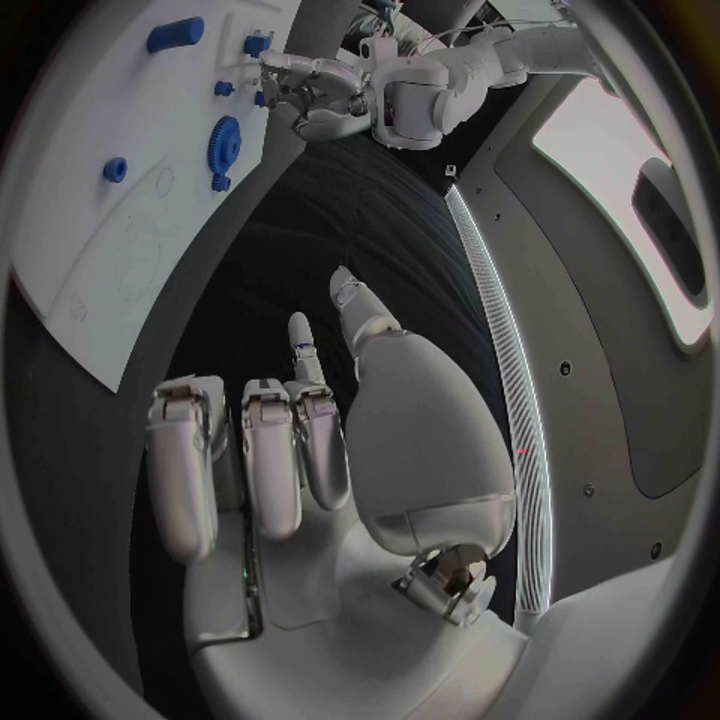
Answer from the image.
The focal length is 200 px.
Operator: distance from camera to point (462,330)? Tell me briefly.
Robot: 117.6 centimetres.
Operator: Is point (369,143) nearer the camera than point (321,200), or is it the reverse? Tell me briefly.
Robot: Pretty sure it's point (321,200).
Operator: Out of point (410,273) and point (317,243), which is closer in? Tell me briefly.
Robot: Should be point (317,243).
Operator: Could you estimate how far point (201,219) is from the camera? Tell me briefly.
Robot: 20.0 centimetres, roughly.
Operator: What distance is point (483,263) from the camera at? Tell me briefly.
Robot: 162.5 centimetres from the camera.
